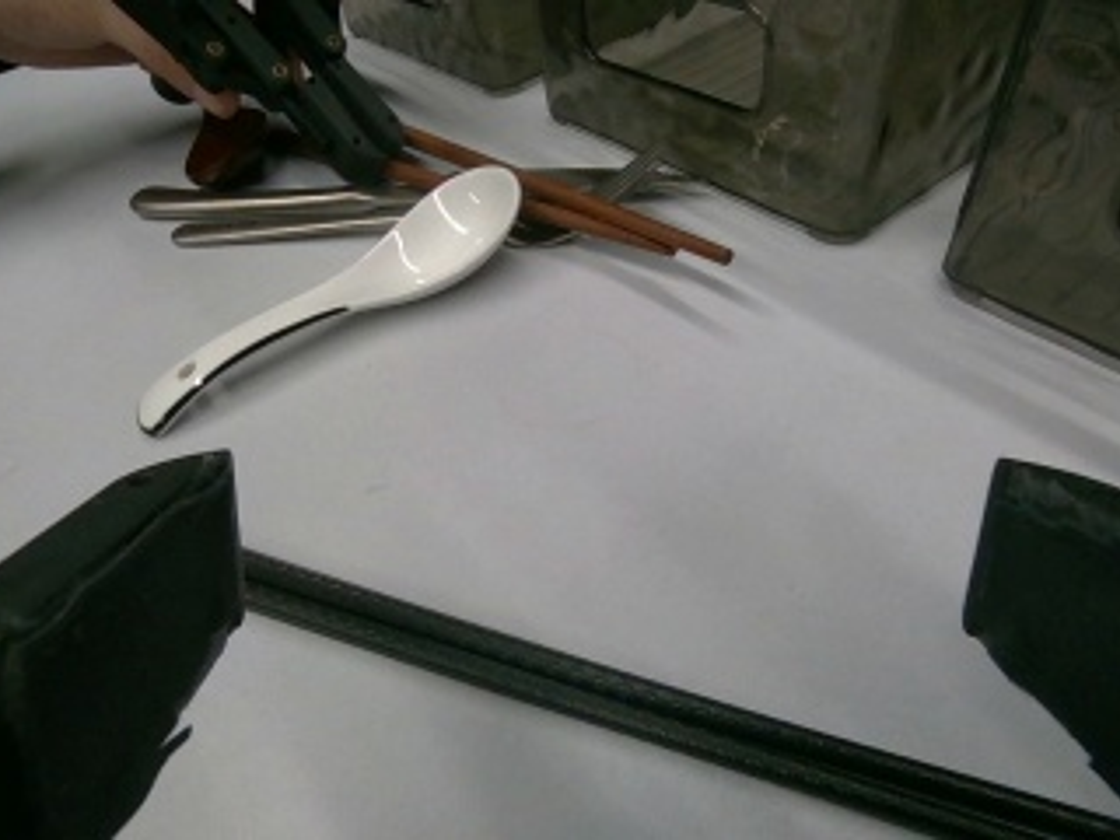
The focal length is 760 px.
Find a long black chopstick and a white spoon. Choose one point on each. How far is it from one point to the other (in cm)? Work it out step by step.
Long black chopstick: at (943, 803), depth ≈ 12.4 cm
White spoon: at (446, 236), depth ≈ 23.8 cm
Offset in the image plane ≈ 15.2 cm
Depth offset = 23.8 − 12.4 = 11.4 cm
Total distance = √(offset in the image plane² + depth offset²) = √(15.2² + 11.4²) = 19.0 cm
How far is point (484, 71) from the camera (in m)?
0.336
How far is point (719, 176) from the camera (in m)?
0.251
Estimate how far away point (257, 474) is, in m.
0.203
